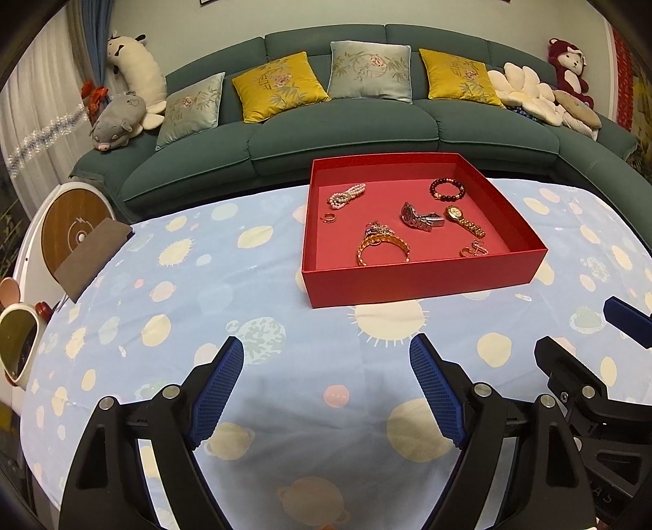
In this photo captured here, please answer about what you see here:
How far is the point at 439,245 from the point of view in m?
0.268

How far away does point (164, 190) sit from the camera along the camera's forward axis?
86.9 cm

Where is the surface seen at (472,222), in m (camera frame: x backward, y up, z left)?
(-0.290, 0.068, -0.191)

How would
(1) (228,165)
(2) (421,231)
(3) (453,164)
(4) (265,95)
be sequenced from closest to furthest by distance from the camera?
(2) (421,231) < (3) (453,164) < (1) (228,165) < (4) (265,95)

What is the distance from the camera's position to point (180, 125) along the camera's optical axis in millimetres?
987

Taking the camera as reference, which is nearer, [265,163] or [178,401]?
[178,401]

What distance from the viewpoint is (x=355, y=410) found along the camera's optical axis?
0.164m

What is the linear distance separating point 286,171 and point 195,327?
795 millimetres

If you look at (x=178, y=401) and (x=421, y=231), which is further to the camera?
(x=421, y=231)

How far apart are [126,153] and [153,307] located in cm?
121.6

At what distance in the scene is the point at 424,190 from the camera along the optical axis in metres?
0.353

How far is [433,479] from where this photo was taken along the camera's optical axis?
118mm

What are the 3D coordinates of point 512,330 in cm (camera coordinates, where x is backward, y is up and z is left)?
(-18.2, -5.1, -16.9)

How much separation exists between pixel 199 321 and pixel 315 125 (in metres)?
0.813

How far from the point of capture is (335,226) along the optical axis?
1.027ft

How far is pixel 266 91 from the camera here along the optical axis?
94.8 cm

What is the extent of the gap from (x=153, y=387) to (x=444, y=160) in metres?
0.493

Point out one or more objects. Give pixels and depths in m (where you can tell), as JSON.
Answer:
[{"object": "pearl strand", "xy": [346, 195]}, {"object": "red tray", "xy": [423, 282], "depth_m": 0.205}, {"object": "gold bangle", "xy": [380, 247]}, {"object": "dark bead bracelet", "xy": [446, 189]}, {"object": "ring", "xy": [329, 219]}]
